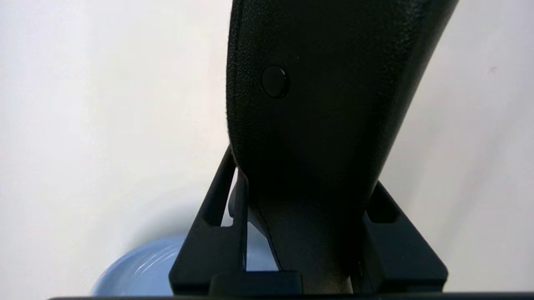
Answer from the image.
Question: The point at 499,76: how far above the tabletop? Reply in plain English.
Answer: Measured up from the tabletop, the point at 499,76 is at 0.0 inches.

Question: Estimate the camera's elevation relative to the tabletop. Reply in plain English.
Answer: The camera is 6.6 inches above the tabletop.

